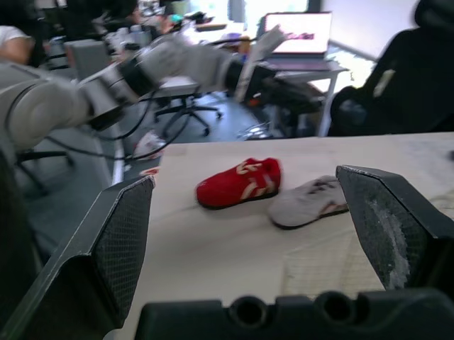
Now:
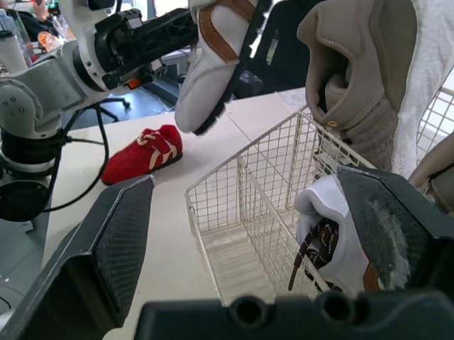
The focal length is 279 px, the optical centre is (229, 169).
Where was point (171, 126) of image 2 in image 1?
[274, 160]
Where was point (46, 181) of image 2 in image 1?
hidden
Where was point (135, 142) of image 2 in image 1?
[235, 169]
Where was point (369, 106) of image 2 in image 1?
out of view
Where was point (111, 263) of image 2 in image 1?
on the gripper
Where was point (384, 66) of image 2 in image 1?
out of view
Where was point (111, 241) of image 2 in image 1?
on the gripper
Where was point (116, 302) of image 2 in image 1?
on the gripper
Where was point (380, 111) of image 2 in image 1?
out of view
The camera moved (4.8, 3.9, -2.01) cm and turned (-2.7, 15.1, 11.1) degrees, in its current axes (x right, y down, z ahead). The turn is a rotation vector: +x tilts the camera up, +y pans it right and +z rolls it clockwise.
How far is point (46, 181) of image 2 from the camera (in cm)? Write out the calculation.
In image 1: hidden, so can't triangulate
Estimated depth: about 35.3 cm
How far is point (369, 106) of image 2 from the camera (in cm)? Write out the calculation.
In image 1: out of view, so can't triangulate
Estimated depth: about 22.1 cm
